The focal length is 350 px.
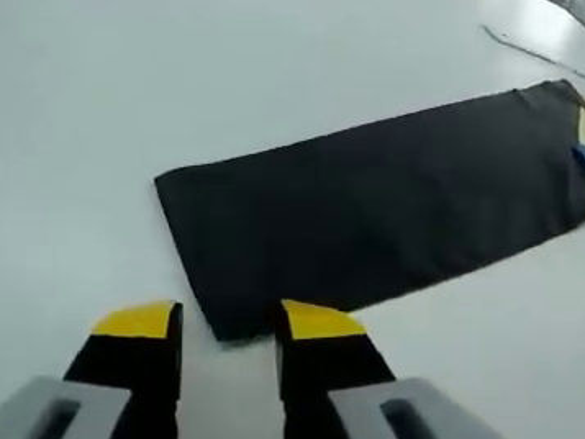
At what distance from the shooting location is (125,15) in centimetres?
26.4

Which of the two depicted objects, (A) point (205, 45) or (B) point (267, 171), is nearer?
(B) point (267, 171)

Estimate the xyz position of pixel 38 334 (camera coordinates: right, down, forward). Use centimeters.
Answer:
(-9.7, 5.2, 10.6)

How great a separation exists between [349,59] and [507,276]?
0.640ft

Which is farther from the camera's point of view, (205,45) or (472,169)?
(205,45)

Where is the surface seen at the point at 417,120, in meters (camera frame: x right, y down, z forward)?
(0.085, -0.062, 0.215)

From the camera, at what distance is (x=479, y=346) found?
0.441 feet

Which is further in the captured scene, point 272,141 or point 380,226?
point 272,141

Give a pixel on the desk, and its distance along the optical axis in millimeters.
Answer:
(13,100), 178 millimeters

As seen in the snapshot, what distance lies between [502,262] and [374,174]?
88 mm

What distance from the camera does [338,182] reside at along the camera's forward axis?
17.6 centimetres

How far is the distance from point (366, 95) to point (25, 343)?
242mm

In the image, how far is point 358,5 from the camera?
334 millimetres

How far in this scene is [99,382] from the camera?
0.218ft

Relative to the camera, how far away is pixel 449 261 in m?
0.16

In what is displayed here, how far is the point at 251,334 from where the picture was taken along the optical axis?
0.414ft

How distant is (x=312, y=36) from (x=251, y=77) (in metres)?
0.09

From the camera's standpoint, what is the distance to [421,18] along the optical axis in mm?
343
